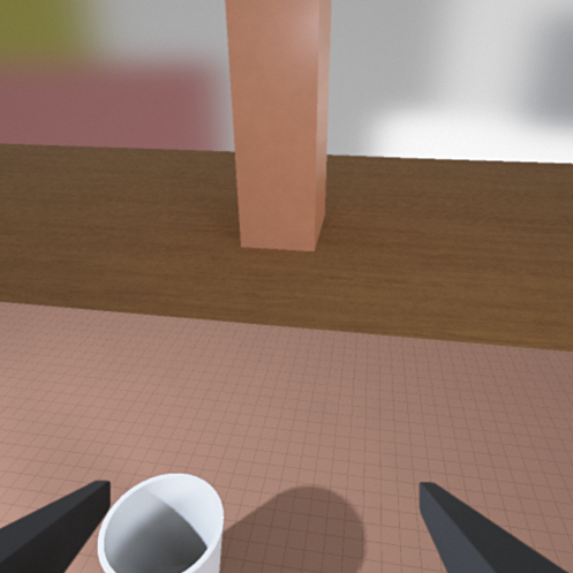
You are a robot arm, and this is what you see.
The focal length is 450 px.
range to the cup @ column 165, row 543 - 307 mm.
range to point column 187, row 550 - 312 mm.
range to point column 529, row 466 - 389 mm.
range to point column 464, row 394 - 469 mm.
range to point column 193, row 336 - 570 mm.
